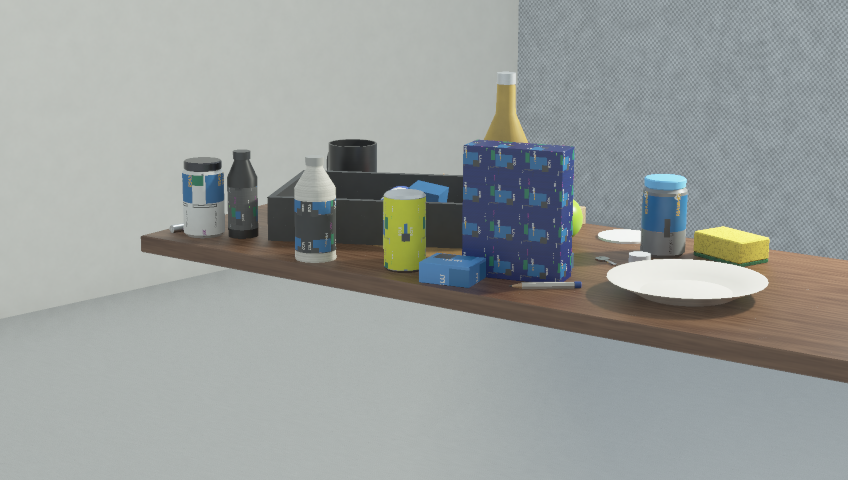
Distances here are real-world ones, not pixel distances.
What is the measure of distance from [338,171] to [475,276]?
580mm

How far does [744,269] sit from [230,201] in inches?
34.19

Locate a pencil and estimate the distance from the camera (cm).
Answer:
(547,285), 230.9 cm

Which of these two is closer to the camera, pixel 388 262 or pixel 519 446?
pixel 388 262

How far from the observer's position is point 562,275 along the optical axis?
7.686ft

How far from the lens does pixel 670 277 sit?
2359 mm

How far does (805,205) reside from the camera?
587.6 centimetres

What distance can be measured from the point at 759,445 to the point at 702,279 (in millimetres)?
1746

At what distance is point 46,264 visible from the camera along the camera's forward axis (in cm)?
518.7

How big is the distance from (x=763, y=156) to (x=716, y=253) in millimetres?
3606

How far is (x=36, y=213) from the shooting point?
16.820ft

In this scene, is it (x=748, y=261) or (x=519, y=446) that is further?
(x=519, y=446)

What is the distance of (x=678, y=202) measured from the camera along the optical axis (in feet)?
8.146

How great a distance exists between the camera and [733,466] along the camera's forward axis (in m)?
3.830

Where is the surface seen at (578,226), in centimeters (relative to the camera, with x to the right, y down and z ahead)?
(26.0, -2.3, 260.2)

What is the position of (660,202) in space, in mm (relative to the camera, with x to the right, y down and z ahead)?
(380, -60, 2480)

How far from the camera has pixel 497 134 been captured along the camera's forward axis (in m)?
2.423

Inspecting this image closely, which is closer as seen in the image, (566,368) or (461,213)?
(461,213)

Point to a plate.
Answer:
(687, 281)
